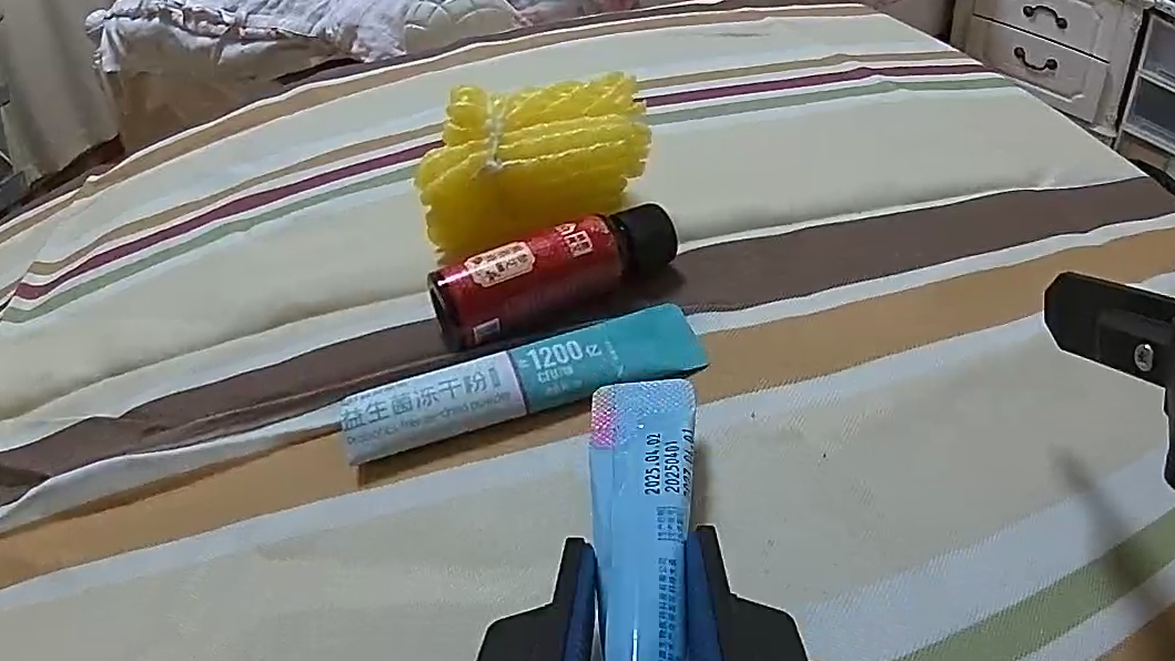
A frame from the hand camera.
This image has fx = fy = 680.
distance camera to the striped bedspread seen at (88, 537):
14.2 cm.
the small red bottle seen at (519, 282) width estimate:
2.2 cm.
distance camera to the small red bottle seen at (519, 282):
17.6 cm.
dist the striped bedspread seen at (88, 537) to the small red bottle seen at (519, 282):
14.6 cm.
